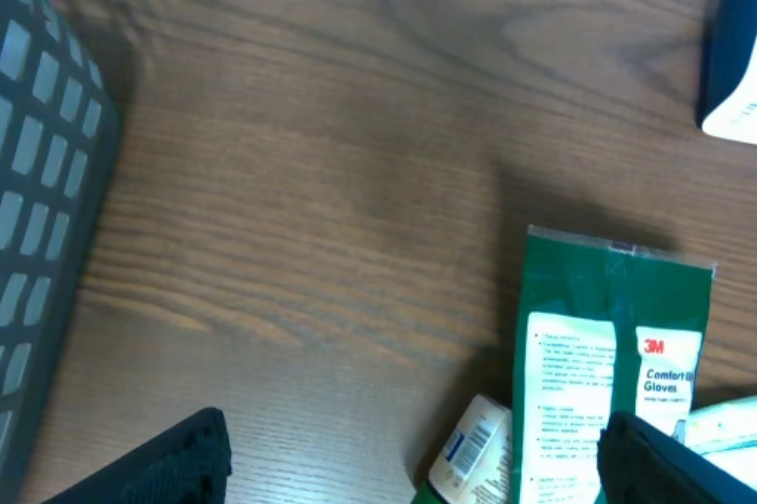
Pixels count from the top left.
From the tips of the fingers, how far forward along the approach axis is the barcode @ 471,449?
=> 120 millimetres.
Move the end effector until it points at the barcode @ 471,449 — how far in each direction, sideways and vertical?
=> 34 millimetres to the right, then 131 millimetres down.
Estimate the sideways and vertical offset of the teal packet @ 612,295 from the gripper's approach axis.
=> 110 millimetres to the right, then 56 millimetres down.
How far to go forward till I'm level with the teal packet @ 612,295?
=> 157 millimetres.
